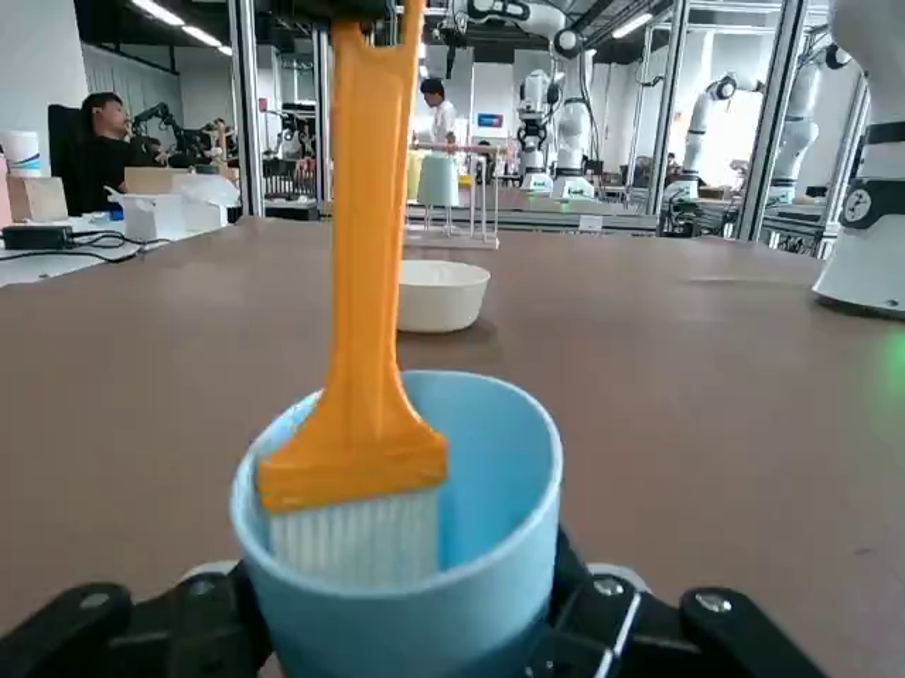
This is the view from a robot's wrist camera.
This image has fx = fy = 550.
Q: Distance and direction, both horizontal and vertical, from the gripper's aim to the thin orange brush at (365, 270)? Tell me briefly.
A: Shift 0.007 m left and 0.071 m up.
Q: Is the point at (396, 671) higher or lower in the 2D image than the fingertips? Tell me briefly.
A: In the 2D image, the point at (396, 671) appears lower than the fingertips.
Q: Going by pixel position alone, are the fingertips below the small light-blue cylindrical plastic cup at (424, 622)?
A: No.
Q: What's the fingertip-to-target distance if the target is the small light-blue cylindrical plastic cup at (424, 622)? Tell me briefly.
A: About 0.072 m straight-line.
